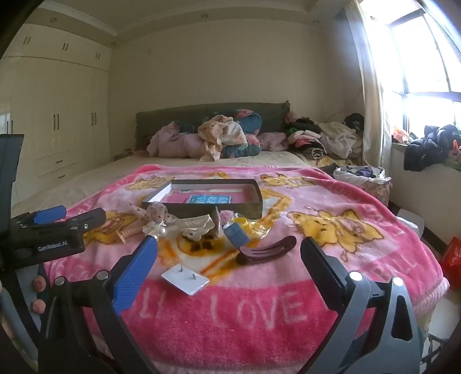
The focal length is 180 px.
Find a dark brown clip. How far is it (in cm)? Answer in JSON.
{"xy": [266, 248], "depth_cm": 28.7}
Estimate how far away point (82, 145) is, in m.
1.922
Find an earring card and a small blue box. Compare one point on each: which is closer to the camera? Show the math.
Earring card: at (184, 279), depth ≈ 21.9 cm
Small blue box: at (236, 234), depth ≈ 30.0 cm
Compare the depths: 21.9 < 30.0
Closer to the camera: earring card
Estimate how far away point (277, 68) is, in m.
2.020
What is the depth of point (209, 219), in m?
0.317
